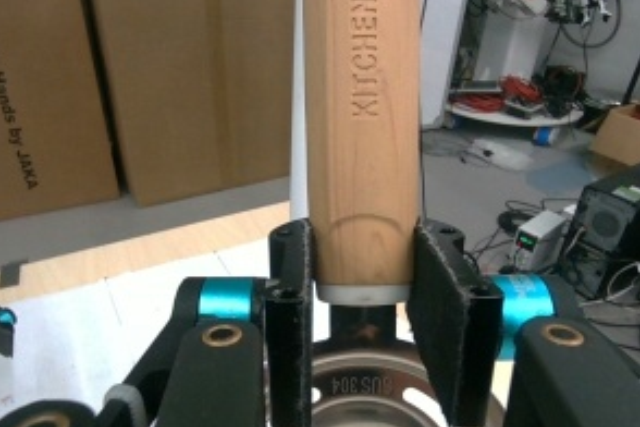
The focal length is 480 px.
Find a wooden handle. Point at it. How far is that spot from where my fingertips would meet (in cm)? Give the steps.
Where the fingertips would meet: at (350, 268), depth ≈ 11.2 cm
Wooden handle: at (360, 11), depth ≈ 9.5 cm
Ahead = object depth − fingertip depth = 9.5 − 11.2 = -1.7 cm
Right of the fingertips ≈ 0.1 cm
Down from the fingertips ≈ -5.3 cm
Straight-line distance = √(ahead² + right² + down²) = √((-1.7)² + 0.1² + (-5.3)²) = 5.6 cm
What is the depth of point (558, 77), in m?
2.912
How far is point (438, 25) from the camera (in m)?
2.288
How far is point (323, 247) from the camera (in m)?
0.108
